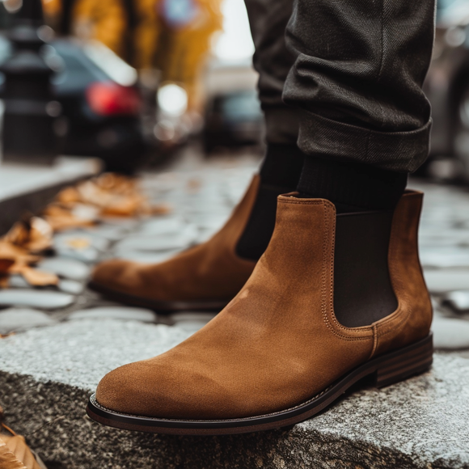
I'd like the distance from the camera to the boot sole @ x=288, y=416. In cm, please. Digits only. 70.9
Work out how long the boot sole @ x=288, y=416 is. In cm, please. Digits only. 28.6
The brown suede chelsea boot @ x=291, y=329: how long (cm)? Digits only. 29.9
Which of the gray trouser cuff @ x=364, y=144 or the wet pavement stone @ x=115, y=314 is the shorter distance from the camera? gray trouser cuff
